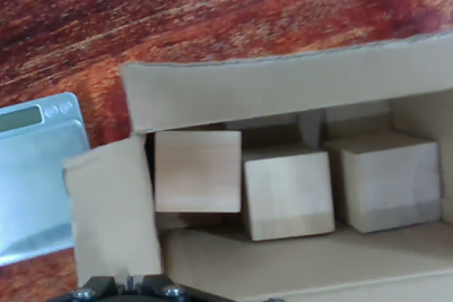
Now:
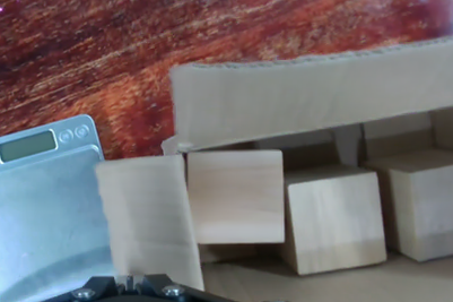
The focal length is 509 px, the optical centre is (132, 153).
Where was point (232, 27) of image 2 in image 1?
[206, 15]
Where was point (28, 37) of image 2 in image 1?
[19, 19]
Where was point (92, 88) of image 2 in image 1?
[76, 68]
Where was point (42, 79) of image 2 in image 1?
[31, 58]
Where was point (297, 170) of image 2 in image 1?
[257, 148]
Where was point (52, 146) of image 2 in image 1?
[39, 120]
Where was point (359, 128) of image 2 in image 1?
[322, 112]
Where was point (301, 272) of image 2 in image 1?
[255, 238]
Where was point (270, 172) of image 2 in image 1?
[228, 150]
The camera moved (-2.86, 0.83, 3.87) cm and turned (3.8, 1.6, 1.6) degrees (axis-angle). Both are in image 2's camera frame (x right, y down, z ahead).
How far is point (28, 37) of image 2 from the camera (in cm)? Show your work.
Match in image 1: (19, 19)
Lens distortion: small
Corrected for the turn = (19, 19) rotated by (-3.8, -1.6, -1.6) degrees = (3, 57)
Parallax in x = 3 - 28 = -25 px
Pixels from centre = 3 - 132 = -129 px
Depth = (focal length * move right - pixels from centre * move ahead) / parallax = (509 * (-2.86) - (-129) * 3.87) / (-25) = (-1455.74 - (-499.23)) / (-25) = -956.51 / (-25) = 38.3 cm
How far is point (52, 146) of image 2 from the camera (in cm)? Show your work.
Match in image 1: (39, 120)
Lens distortion: small
Corrected for the turn = (39, 120) rotated by (-3.8, -1.6, -1.6) degrees = (24, 157)
Parallax in x = 24 - 52 = -28 px
Pixels from centre = 24 - 132 = -108 px
Depth = (focal length * move right - pixels from centre * move ahead) / parallax = (509 * (-2.86) - (-108) * 3.87) / (-28) = (-1455.74 - (-417.96)) / (-28) = -1037.78 / (-28) = 37.1 cm
